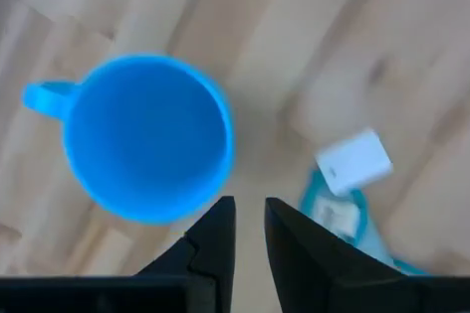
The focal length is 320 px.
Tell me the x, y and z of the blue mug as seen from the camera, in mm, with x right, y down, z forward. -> -60, -16, 267
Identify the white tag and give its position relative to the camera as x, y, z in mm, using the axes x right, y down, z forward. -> 110, 6, 268
